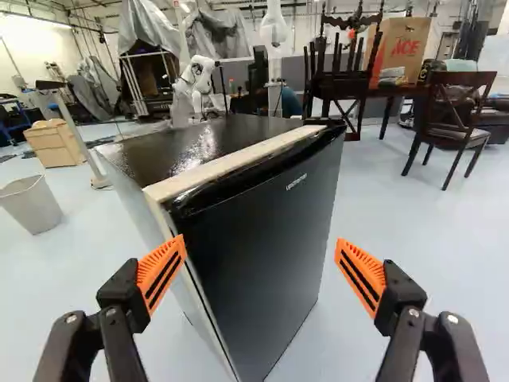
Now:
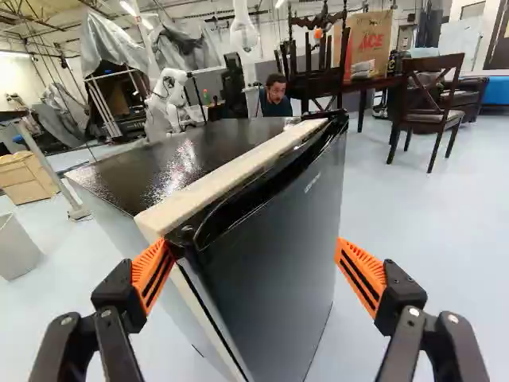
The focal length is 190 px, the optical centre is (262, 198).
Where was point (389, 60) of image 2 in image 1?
[421, 68]
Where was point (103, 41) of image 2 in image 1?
[141, 21]
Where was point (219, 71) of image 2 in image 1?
[246, 62]
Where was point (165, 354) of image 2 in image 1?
[160, 318]
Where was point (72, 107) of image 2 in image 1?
[105, 81]
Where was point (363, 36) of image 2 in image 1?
[396, 41]
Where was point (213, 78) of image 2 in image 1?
[240, 68]
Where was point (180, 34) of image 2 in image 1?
[214, 21]
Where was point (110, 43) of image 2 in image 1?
[147, 23]
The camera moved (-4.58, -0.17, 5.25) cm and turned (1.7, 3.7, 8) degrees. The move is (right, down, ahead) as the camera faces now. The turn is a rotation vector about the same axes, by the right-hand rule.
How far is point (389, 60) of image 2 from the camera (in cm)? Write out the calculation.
Same point in image 1: (421, 68)
Lens distortion: small
With the camera's turn undone = (421, 68) rotated by (-1.7, -3.7, -8) degrees = (381, 63)
Disparity in x = 381 - 389 = -8 px, too small to triangulate
Depth by eye: about 214.2 cm
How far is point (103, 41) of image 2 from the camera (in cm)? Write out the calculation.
Same point in image 1: (141, 21)
Lens distortion: too large to triangulate
Depth by eye: about 355.6 cm
